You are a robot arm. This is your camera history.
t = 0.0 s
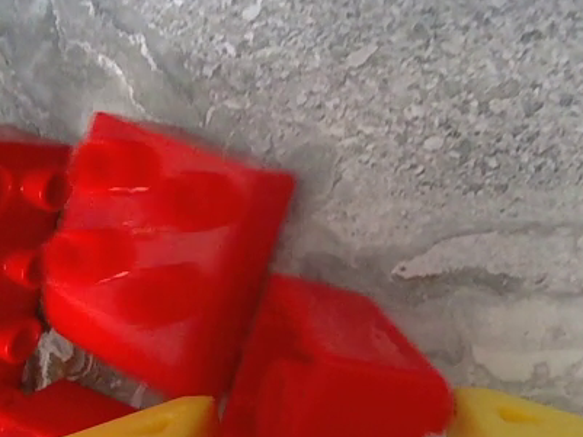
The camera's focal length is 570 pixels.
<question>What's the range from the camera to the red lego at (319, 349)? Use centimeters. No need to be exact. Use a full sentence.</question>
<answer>The range from the camera to the red lego at (319, 349) is 7 cm.</answer>
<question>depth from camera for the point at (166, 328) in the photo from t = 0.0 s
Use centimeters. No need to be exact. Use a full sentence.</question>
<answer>The point at (166, 328) in the photo from t = 0.0 s appears at a camera distance of 9 cm.</answer>
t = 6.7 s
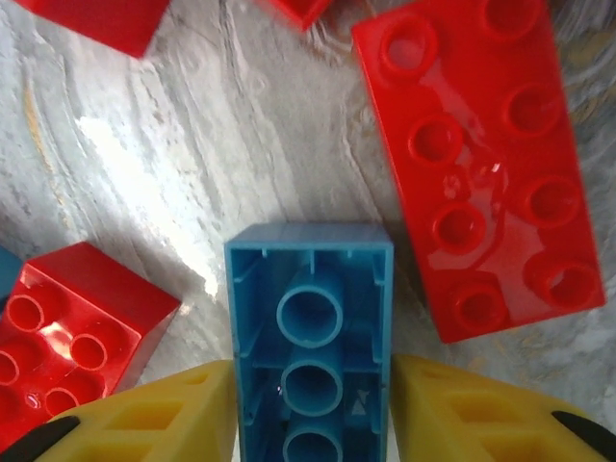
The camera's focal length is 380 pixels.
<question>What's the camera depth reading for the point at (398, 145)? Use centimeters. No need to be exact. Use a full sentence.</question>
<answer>The distance from the camera to the point at (398, 145) comes out to 7 cm.</answer>
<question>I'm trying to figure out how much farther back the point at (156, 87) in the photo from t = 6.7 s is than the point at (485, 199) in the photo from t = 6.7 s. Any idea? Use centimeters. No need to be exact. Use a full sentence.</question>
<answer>The depth gap between the point at (485, 199) in the photo from t = 6.7 s and the farther point at (156, 87) in the photo from t = 6.7 s is 2 cm.</answer>
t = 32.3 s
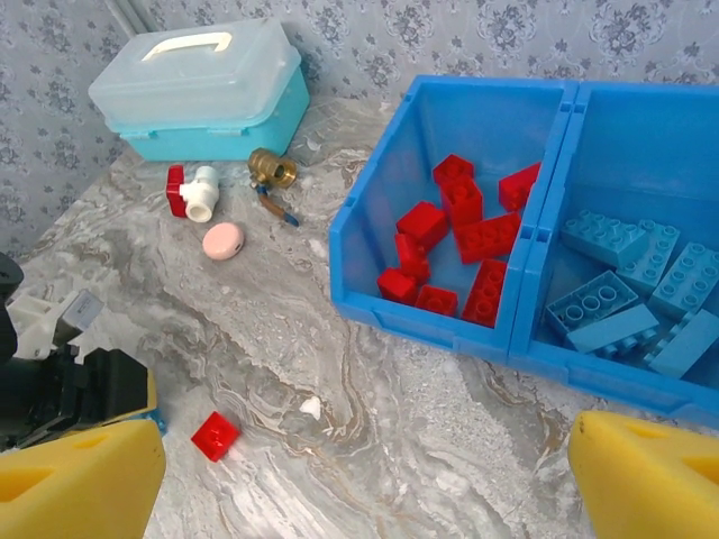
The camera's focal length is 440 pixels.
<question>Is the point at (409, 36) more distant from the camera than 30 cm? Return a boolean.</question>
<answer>true</answer>
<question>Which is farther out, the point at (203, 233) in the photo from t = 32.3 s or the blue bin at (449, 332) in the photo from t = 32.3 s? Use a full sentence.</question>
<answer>Of the two, the point at (203, 233) in the photo from t = 32.3 s and the blue bin at (449, 332) in the photo from t = 32.3 s, the farther is the point at (203, 233) in the photo from t = 32.3 s.</answer>
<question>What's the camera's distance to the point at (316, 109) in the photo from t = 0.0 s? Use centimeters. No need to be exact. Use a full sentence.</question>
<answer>The distance from the camera to the point at (316, 109) in the photo from t = 0.0 s comes out to 10 cm.</answer>
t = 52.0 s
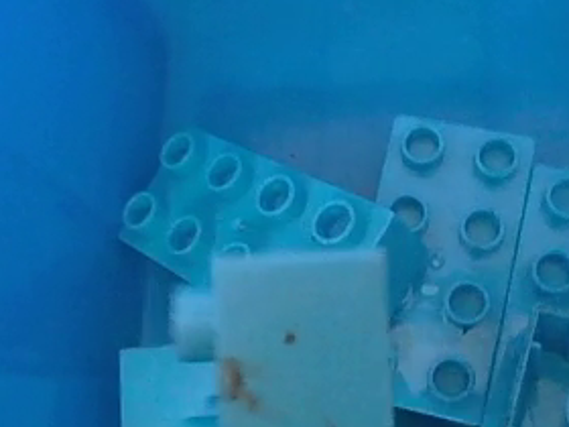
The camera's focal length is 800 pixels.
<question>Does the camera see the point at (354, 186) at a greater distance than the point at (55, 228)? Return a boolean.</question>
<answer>true</answer>
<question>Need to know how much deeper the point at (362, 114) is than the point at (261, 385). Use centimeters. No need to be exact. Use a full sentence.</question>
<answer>Depth-wise, the point at (362, 114) exceeds the point at (261, 385) by 12 cm.</answer>
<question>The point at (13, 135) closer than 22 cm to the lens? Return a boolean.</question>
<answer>true</answer>
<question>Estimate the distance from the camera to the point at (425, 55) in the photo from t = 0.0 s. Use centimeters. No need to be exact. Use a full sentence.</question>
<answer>In camera coordinates, the point at (425, 55) in the photo from t = 0.0 s has a depth of 10 cm.</answer>
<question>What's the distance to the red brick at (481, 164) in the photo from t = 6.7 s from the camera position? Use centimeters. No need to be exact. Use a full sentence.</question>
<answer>From the lens, the red brick at (481, 164) in the photo from t = 6.7 s is about 7 cm away.</answer>
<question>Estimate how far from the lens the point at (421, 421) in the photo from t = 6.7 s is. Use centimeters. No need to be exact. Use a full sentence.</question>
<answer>Along the camera's viewing axis, the point at (421, 421) in the photo from t = 6.7 s is 7 cm out.</answer>
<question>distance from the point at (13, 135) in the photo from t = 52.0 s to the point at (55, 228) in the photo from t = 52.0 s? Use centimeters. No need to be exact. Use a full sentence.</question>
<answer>The distance from the point at (13, 135) in the photo from t = 52.0 s to the point at (55, 228) in the photo from t = 52.0 s is 2 cm.</answer>
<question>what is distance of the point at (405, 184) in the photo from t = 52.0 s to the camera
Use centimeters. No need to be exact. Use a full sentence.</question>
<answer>The distance between the lens and the point at (405, 184) in the photo from t = 52.0 s is 18 cm.</answer>
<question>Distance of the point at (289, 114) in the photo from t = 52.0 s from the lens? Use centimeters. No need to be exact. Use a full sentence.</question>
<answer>From where the picture was taken, the point at (289, 114) in the photo from t = 52.0 s is about 21 cm away.</answer>
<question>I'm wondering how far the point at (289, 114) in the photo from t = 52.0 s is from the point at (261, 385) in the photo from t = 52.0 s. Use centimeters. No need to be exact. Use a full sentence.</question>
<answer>Taking depth into account, the point at (261, 385) in the photo from t = 52.0 s and the point at (289, 114) in the photo from t = 52.0 s are 13 cm apart.</answer>
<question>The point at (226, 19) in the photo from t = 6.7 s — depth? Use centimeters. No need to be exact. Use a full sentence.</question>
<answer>Relative to the camera, the point at (226, 19) in the photo from t = 6.7 s sits at a depth of 9 cm.</answer>
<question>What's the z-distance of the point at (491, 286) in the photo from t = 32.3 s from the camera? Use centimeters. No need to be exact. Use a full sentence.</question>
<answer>The point at (491, 286) in the photo from t = 32.3 s appears at a camera distance of 38 cm.</answer>
